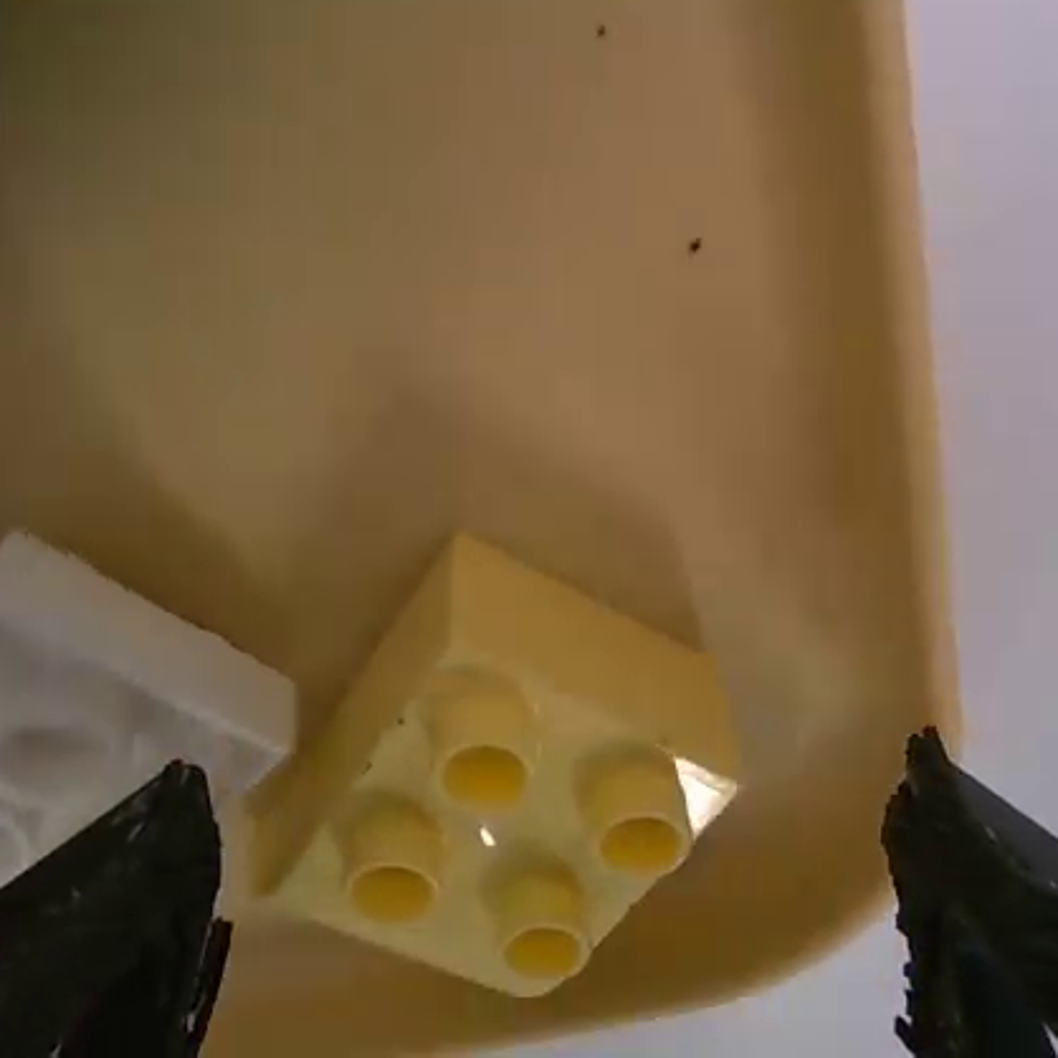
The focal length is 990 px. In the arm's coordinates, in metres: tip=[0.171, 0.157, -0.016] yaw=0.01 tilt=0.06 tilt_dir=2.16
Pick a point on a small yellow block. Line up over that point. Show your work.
Small yellow block: at (555, 778)
Spot straight below the gripper: (540, 818)
Error right in the image ≈ 0.001 m
Error up in the image ≈ 0.004 m
Image right, in the arm's axes = (cos(yaw), sin(yaw)) = (cos(0.01), sin(0.01)) = (1.000, 0.010)
Image up, in the arm's axes = (-sin(yaw), cos(yaw)) = (-0.010, 1.000)
Move = error right × image right + error up × image up = 0.001 × (1.000, 0.010) + 0.004 × (-0.010, 1.000) = (0.001, 0.004) m
Target = tip + move = (0.171, 0.157) + (0.001, 0.004) = (0.172, 0.161) m
Distance to move = √(0.001² + 0.004²) = 0.004 m
Lined up already (within 0.02 m)? 0.004 < 0.02, so yes
